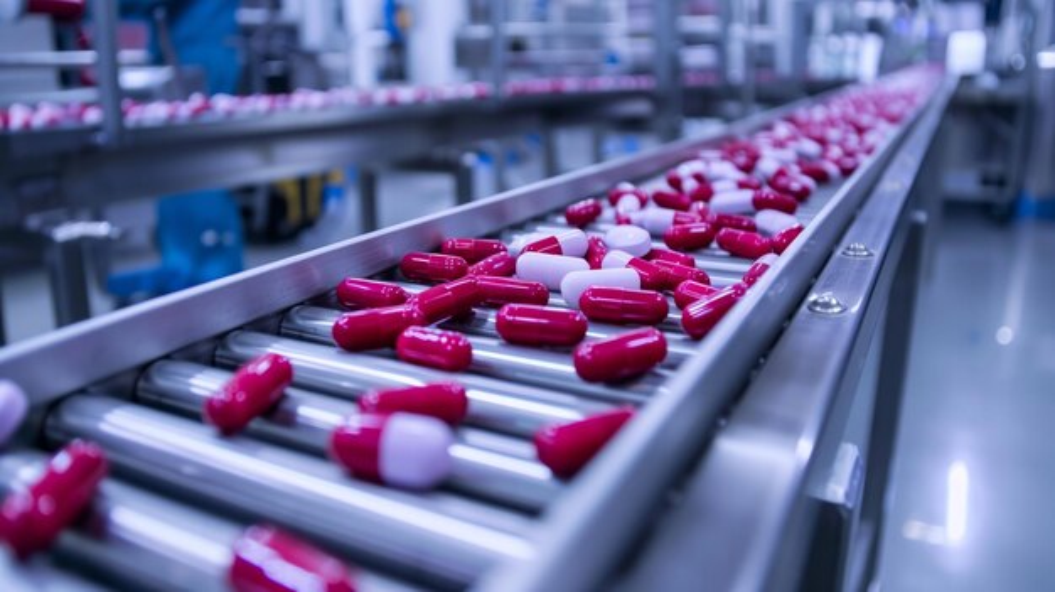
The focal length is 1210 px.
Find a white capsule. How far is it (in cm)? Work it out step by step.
Pixel: (597, 279)
Opposite edges: (562, 289), (639, 275)
Size in the image = sqrt((639 - 562)^2 + (289 - 275)^2) = 78 px
Physical size: about 1.9 cm
Distance = focal length * physical size / size in the image = 1210 * 1.9 / 78 = 29.5 cm
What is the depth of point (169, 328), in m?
0.255
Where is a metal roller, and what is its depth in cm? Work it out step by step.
Pixel: (332, 412)
Opposite edges: (140, 378), (558, 489)
Size in the image = sqrt((558 - 140)^2 + (489 - 378)^2) = 432 px
Physical size: about 8.1 cm
Distance = focal length * physical size / size in the image = 1210 * 8.1 / 432 = 22.7 cm
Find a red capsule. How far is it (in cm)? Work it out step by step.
Pixel: (420, 402)
Opposite edges: (359, 400), (467, 402)
Size in the image = sqrt((467 - 359)^2 + (402 - 400)^2) = 108 px
Physical size: about 2.0 cm
Distance = focal length * physical size / size in the image = 1210 * 2.0 / 108 = 22.4 cm
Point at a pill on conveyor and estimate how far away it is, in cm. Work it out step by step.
Pixel: (395, 449)
Opposite edges: (331, 441), (449, 456)
Size in the image = sqrt((449 - 331)^2 + (456 - 441)^2) = 119 px
Physical size: about 2.0 cm
Distance = focal length * physical size / size in the image = 1210 * 2.0 / 119 = 20.3 cm
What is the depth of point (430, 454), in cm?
20.5
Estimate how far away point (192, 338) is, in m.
0.261
